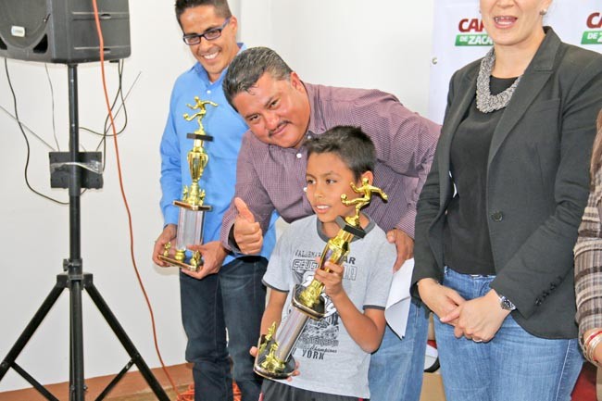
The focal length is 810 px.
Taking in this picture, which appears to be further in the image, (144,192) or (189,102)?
(144,192)

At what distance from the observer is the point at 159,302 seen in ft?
12.2

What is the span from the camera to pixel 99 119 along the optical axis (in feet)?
11.4

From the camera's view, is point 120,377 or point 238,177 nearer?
point 238,177

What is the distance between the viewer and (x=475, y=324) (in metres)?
1.53

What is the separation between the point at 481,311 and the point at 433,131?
61 cm

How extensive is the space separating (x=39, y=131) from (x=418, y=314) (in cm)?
208

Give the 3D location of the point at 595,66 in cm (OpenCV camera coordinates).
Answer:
(54, -25, 149)

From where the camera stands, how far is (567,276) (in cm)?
149

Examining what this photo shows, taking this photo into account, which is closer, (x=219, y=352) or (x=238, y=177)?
(x=238, y=177)

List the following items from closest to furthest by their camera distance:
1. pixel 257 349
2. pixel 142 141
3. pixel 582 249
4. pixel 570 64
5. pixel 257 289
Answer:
pixel 582 249
pixel 570 64
pixel 257 349
pixel 257 289
pixel 142 141

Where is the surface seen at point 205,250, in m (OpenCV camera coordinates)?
(-0.28, 0.15, 2.37)

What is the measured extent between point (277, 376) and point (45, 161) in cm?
198

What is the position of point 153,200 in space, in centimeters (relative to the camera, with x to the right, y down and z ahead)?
(-66, 0, 362)

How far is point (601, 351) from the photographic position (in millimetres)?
1174

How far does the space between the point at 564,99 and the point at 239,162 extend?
0.97m

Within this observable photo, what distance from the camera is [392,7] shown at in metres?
2.83

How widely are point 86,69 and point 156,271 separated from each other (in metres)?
0.95

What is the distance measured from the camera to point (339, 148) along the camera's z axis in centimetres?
191

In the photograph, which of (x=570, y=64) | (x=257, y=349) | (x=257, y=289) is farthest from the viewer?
(x=257, y=289)

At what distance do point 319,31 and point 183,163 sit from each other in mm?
971

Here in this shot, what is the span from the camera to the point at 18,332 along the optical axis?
11.2 feet

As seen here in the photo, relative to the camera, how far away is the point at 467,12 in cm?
252
